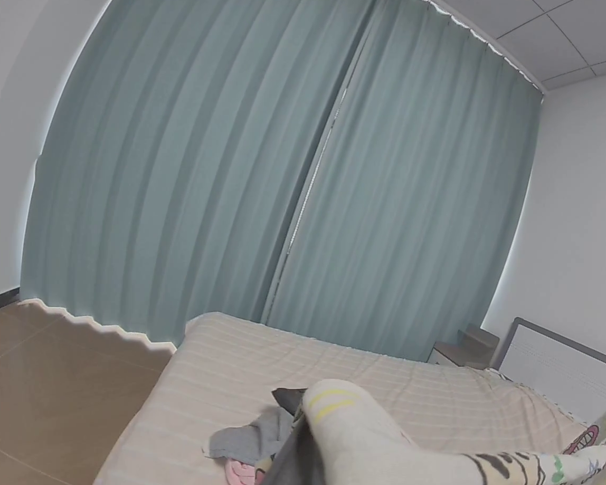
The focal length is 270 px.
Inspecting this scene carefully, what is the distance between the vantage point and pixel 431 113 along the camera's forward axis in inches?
64.32

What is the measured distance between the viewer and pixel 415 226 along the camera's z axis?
1.691 m

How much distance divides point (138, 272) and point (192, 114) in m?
0.955

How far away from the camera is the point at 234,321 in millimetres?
1298

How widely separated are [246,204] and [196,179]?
31.2 centimetres

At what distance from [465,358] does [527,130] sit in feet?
6.473

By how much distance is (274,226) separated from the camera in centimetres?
155.1

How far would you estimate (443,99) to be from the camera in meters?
1.639

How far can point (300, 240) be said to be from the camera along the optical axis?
157.9 centimetres

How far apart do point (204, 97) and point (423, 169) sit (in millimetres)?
1407

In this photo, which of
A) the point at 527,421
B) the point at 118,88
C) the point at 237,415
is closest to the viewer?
the point at 237,415

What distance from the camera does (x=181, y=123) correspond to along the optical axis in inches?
56.12

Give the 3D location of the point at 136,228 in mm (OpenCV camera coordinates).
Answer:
(-962, -92, 1458)

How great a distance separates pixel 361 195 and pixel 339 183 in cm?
15.5

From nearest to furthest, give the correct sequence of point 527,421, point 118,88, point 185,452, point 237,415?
point 185,452 → point 237,415 → point 527,421 → point 118,88

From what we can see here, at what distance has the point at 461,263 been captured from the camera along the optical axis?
1790 mm

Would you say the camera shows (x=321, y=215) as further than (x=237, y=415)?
Yes

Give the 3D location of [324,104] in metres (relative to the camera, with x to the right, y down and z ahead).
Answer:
(0.116, -0.812, 1.519)

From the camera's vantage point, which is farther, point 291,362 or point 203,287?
point 203,287

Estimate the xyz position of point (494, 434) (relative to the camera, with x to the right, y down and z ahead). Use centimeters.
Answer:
(77.3, 77.4, 77.9)

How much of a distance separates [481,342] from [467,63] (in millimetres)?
2140

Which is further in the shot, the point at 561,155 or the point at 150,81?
the point at 561,155

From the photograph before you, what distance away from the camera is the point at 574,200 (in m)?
1.364
